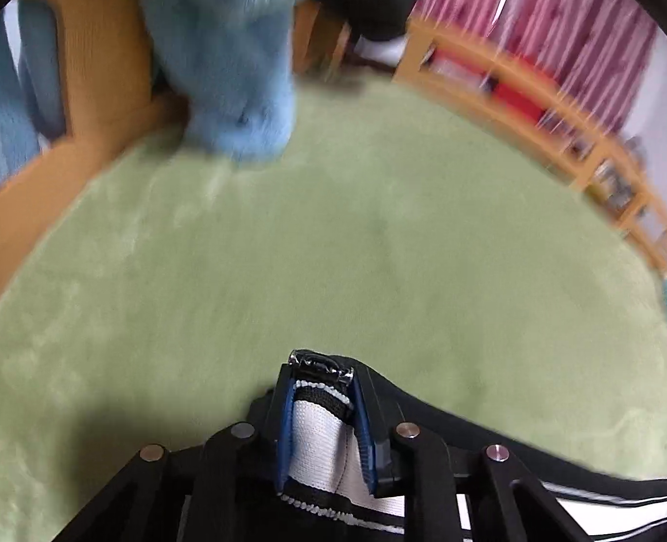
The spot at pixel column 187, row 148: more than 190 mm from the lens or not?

yes

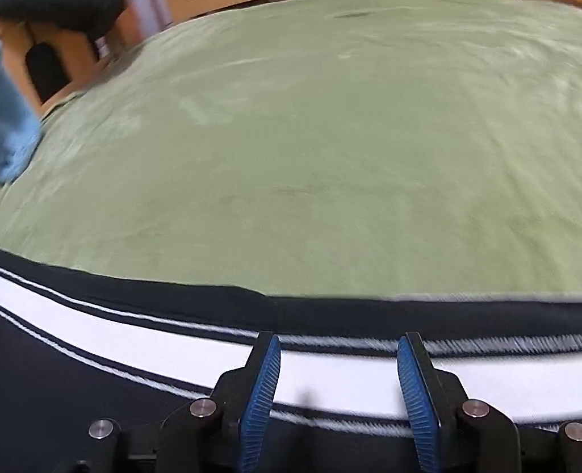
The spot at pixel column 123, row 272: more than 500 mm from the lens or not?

no

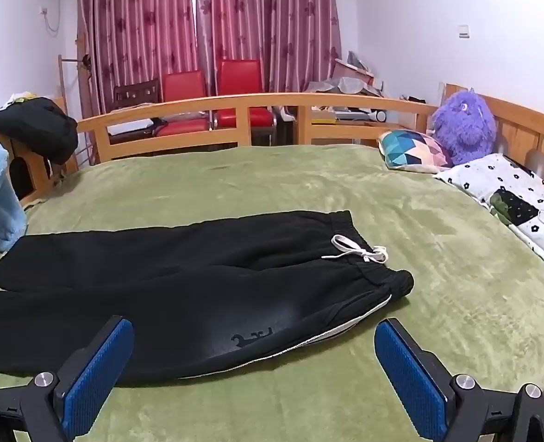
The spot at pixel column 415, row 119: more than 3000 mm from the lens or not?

no

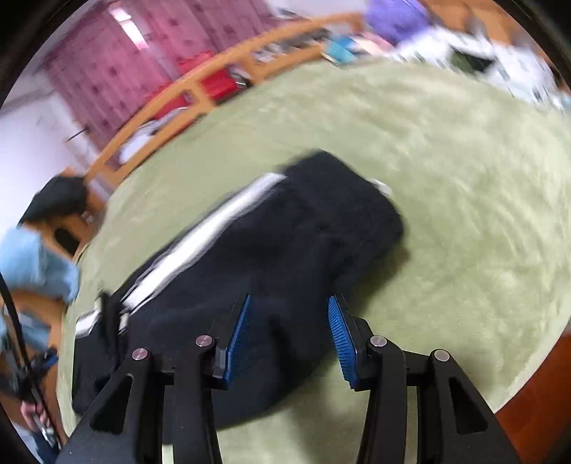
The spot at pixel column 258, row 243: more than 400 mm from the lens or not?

no

